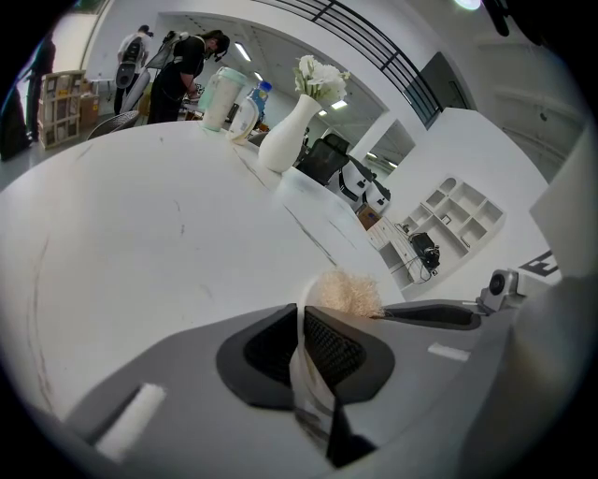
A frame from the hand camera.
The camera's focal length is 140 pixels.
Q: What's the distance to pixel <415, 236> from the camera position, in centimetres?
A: 149.7
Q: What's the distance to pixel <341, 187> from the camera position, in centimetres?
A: 200.7
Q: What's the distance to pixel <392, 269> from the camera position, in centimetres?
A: 183.0
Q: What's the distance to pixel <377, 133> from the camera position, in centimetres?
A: 224.1
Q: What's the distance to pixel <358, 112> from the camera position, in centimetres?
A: 295.1
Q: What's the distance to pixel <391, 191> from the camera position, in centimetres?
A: 245.3
